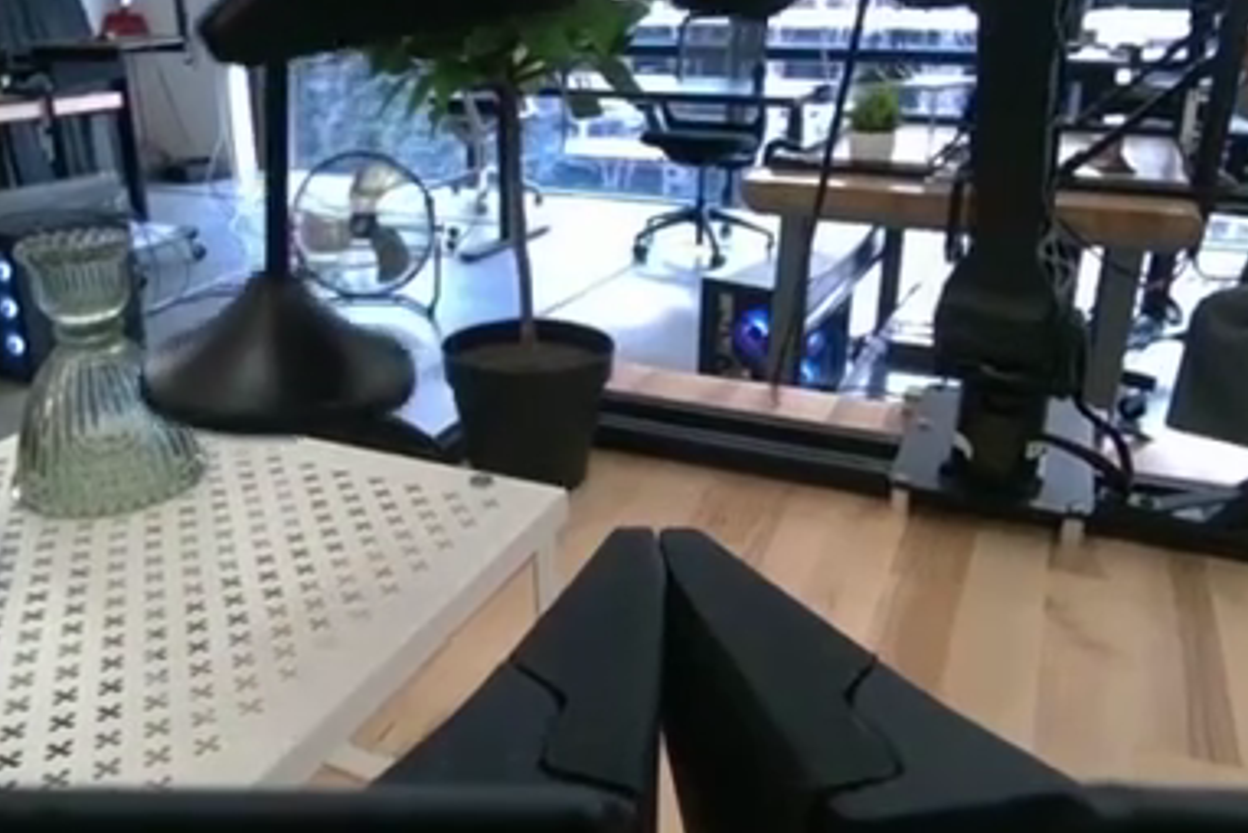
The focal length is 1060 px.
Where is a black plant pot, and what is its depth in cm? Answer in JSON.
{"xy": [527, 387], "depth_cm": 72.5}
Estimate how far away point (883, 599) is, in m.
0.646
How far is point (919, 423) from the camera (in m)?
0.801
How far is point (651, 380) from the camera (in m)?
1.005
